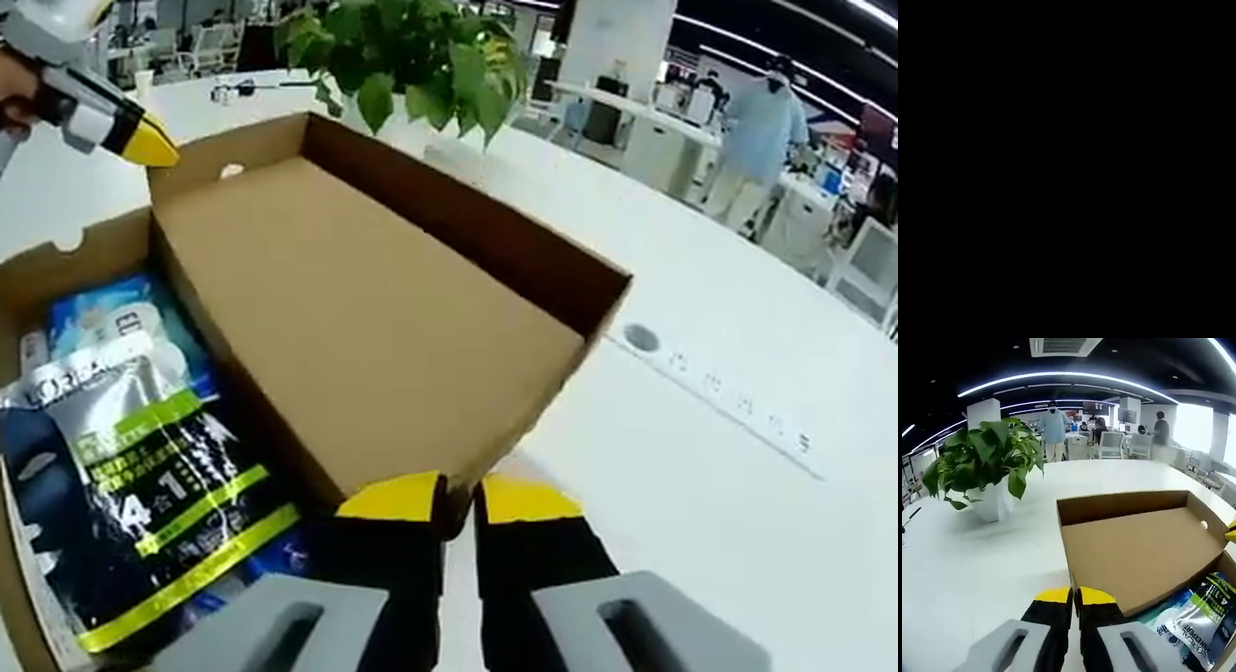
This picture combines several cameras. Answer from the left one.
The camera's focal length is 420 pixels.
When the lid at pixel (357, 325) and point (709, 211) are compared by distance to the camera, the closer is the lid at pixel (357, 325).
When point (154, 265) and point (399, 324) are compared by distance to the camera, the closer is point (399, 324).
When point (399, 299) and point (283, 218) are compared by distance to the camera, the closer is point (399, 299).
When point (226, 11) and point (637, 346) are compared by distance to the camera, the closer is point (637, 346).
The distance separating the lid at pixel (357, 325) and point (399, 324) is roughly 0.021 m.
